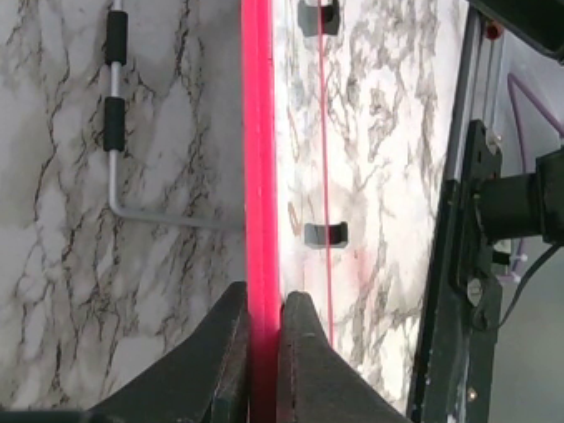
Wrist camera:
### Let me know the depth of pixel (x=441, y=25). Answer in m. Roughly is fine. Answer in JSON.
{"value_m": 0.67}

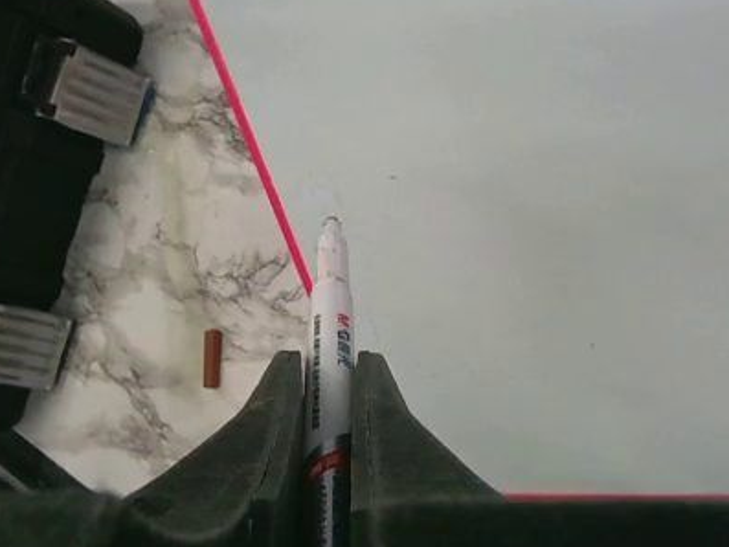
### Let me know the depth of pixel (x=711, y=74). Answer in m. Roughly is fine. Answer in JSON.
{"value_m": 0.25}

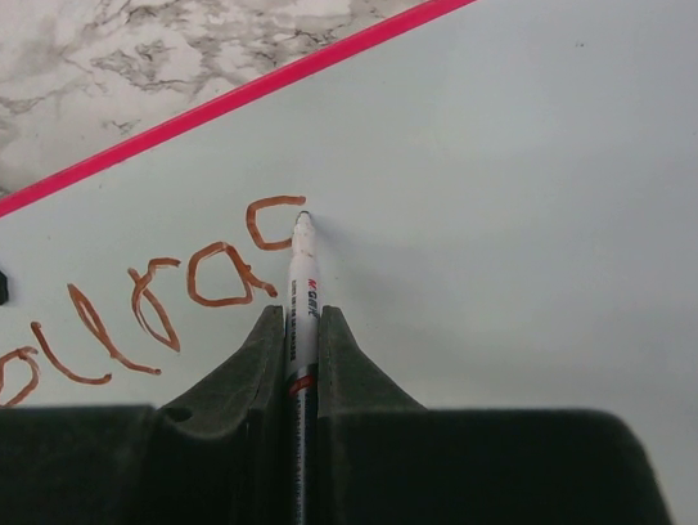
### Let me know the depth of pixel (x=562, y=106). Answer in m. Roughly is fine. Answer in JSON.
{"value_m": 0.17}

